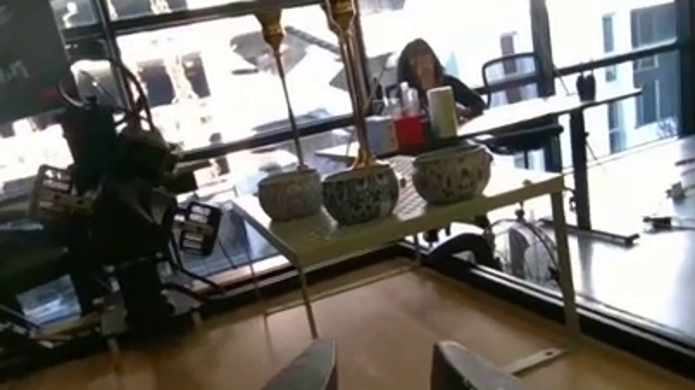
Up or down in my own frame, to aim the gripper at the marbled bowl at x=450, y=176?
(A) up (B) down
(B)
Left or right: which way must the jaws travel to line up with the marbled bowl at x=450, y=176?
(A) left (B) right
(B)
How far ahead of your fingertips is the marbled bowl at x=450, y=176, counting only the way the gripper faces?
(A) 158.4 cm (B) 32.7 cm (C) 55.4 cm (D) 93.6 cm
(B)
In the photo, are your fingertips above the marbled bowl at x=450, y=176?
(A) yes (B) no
(B)
